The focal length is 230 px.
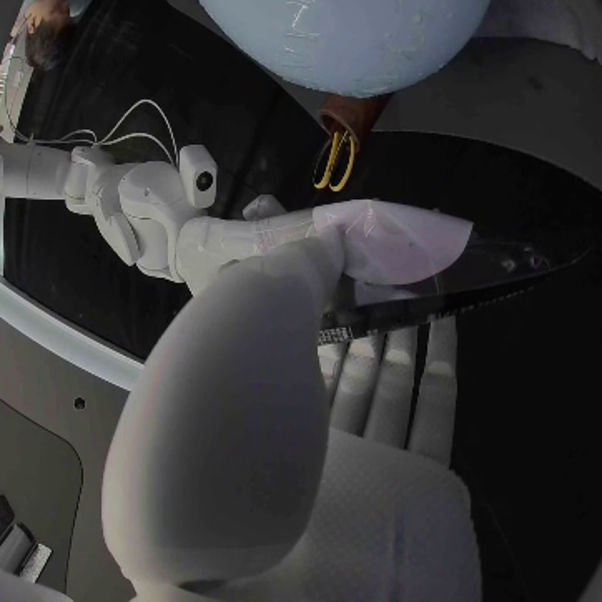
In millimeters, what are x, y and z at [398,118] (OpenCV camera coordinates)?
(186, -269, 349)

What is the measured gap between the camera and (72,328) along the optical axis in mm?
1018

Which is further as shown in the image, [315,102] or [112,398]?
[112,398]

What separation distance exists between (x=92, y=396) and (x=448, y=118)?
177.6 centimetres

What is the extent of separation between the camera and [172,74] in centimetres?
64.2

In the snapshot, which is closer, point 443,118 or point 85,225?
point 443,118

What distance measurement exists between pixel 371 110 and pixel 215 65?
2.657 ft

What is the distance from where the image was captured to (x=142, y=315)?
3.946 feet

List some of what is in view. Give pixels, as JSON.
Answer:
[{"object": "dark glossy film", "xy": [498, 268]}, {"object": "yellow-handled scissors", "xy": [333, 160]}]

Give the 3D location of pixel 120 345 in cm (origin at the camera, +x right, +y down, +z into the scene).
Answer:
(-126.4, 24.1, 124.1)

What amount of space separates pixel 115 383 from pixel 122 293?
49.2cm

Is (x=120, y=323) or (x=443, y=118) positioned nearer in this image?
(x=443, y=118)

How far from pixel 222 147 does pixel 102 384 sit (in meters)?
1.357

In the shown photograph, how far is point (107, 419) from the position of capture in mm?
945

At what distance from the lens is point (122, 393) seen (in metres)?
1.109

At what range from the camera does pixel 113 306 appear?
110.4 centimetres

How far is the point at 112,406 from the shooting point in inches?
39.86

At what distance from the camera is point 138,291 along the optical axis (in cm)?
112.9
